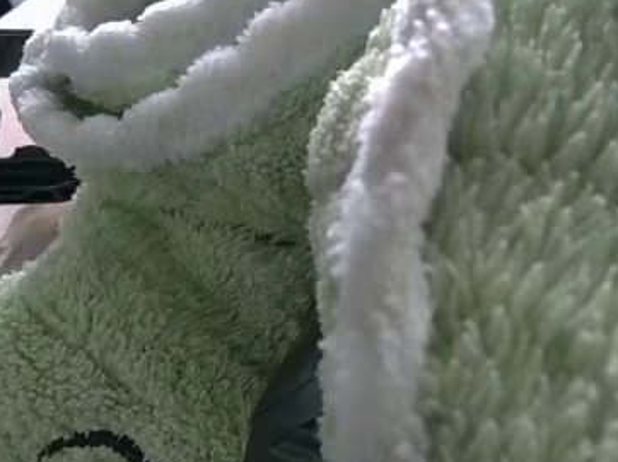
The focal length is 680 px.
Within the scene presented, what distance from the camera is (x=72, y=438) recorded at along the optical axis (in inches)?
3.66

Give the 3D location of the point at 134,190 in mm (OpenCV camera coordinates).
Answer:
(-23, -5, 92)

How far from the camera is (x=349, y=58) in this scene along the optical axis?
74mm

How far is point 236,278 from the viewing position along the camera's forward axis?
90mm

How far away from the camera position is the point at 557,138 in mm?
52

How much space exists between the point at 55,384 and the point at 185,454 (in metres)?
0.02

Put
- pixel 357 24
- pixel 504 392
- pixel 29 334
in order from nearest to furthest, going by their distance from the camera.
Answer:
pixel 504 392, pixel 357 24, pixel 29 334

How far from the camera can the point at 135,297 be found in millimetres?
96

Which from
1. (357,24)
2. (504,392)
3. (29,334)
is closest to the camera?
(504,392)

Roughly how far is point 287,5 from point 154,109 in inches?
0.83

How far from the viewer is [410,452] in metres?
0.05

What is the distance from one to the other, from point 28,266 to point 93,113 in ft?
0.09

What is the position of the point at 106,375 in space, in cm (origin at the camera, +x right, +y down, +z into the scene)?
(-2.7, 2.0, 9.4)

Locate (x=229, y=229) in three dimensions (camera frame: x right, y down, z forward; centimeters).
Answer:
(-1.0, 0.0, 9.0)

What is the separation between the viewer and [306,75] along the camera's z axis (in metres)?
0.08

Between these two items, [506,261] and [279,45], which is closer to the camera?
[506,261]

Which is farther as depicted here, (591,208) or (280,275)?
(280,275)

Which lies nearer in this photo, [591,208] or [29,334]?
[591,208]

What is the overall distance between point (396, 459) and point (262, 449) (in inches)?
0.94

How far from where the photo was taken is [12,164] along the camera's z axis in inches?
10.67

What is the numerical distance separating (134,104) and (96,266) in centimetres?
2.4

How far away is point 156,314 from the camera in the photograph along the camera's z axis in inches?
3.72
